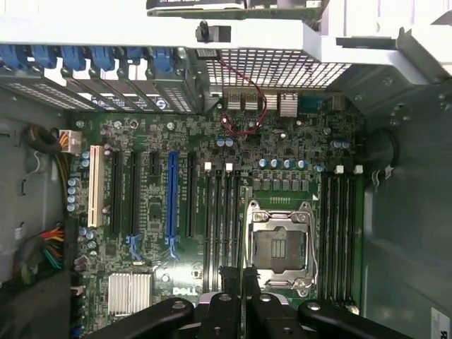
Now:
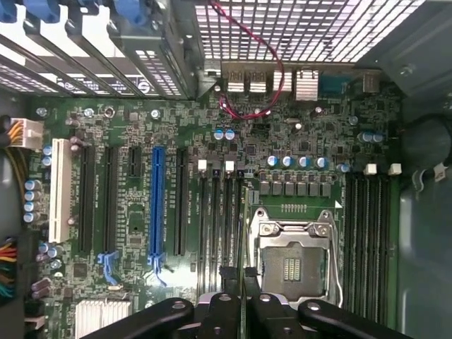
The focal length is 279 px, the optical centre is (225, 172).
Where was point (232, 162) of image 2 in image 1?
[231, 164]
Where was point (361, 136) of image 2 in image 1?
[333, 143]
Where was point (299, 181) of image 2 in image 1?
[284, 179]
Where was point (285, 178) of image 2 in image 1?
[273, 176]
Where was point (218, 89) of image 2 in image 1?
[220, 106]
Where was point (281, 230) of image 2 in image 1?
[269, 217]
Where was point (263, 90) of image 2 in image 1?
[255, 107]
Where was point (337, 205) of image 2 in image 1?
[314, 198]
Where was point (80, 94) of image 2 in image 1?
[111, 110]
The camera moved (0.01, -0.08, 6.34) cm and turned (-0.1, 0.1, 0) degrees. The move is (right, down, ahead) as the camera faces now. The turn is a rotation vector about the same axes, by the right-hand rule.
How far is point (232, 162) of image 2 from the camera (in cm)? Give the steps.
Match in image 1: (231, 164)
Lens distortion: small
With the camera's turn undone = (231, 164) rotated by (0.1, -0.1, 0) degrees = (231, 164)
Parallax in y = 164 − 162 = 2 px, too small to triangulate
Depth by eye ≈ 22.1 cm
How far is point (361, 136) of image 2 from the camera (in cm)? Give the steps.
Match in image 1: (333, 143)
Lens distortion: small
With the camera's turn undone = (333, 143) rotated by (0.1, -0.1, 0) degrees = (332, 143)
Parallax in x = 332 − 361 = -29 px
Pixels from centre = 332 − 225 = 107 px
Depth = (focal length × move right − pixels from centre × move ahead) ÷ parallax = (279 × 0.01 − 107 × 6.34) ÷ (-29) = (2.79 − 678.38) ÷ (-29) = -675.59 ÷ (-29) = 23.3 cm
